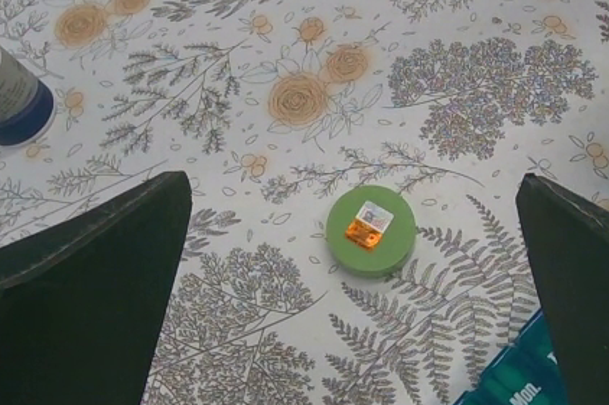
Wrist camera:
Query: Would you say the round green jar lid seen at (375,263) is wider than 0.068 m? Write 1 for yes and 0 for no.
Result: 0
